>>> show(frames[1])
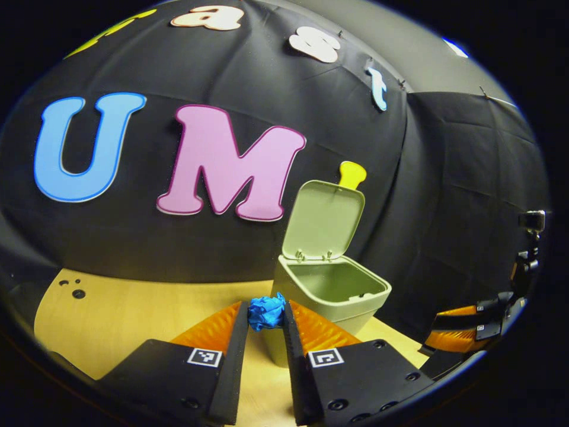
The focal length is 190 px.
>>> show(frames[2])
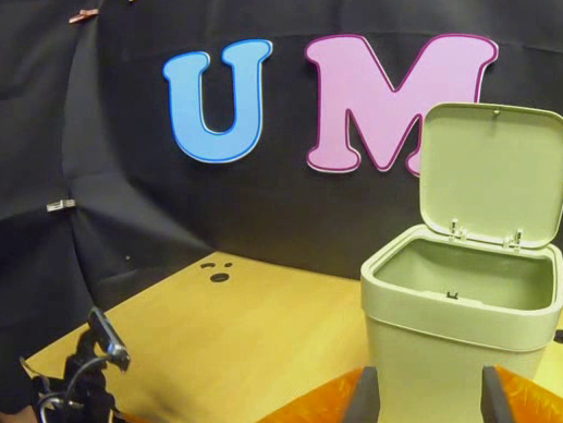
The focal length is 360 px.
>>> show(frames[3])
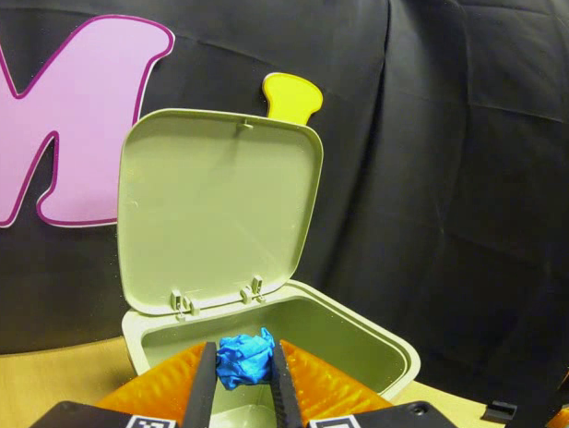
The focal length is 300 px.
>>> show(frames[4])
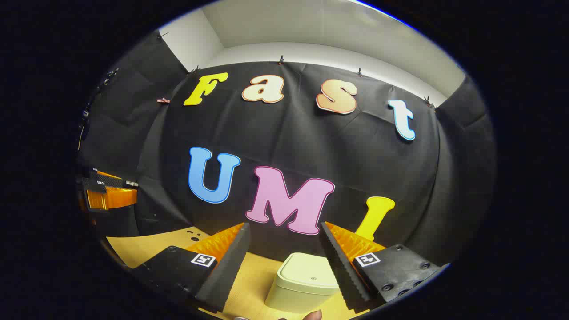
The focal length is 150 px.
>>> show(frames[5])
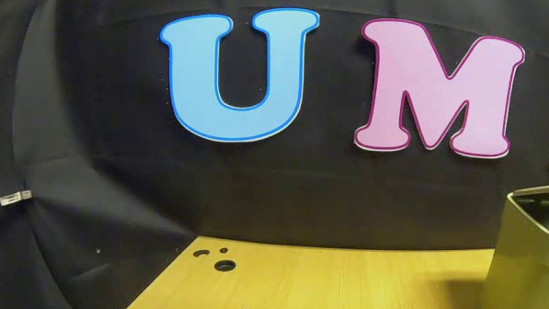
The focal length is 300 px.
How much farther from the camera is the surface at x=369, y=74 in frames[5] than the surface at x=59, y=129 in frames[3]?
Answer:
28.2 centimetres
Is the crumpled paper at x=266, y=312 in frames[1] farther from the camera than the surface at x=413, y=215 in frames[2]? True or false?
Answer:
False
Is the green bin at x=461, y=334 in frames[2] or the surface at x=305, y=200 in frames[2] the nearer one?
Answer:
The green bin at x=461, y=334 in frames[2]
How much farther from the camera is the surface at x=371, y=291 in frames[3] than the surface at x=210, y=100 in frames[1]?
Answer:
51.0 centimetres
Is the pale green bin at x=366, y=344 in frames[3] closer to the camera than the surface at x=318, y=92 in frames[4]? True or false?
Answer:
True
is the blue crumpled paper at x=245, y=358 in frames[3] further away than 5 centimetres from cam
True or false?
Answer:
True
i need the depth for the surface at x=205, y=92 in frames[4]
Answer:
About 63.0 centimetres
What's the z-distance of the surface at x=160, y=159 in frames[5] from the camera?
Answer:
About 67.0 centimetres
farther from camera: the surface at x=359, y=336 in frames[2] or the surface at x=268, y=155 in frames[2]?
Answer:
The surface at x=268, y=155 in frames[2]
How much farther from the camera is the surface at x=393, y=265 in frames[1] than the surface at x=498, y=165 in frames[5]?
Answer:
33.6 centimetres
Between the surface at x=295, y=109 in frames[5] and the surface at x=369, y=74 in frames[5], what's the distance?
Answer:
About 16.2 centimetres
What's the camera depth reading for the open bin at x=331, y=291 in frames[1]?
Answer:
About 48.7 centimetres
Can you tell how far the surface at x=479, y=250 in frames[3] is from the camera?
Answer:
About 67.7 centimetres
